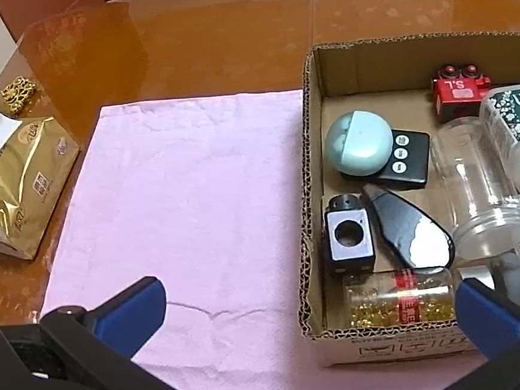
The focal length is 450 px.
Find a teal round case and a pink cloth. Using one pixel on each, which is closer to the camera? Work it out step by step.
Teal round case: pixel (357, 147), depth ≈ 32.9 cm
Pink cloth: pixel (190, 187), depth ≈ 38.2 cm
Compare the depths: 32.9 < 38.2
Answer: teal round case
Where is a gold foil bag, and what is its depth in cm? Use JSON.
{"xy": [9, 180], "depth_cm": 33.8}
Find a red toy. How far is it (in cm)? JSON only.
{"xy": [459, 88], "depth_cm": 36.2}
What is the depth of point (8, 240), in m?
0.322
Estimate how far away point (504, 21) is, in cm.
47.9
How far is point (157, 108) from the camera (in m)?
0.445
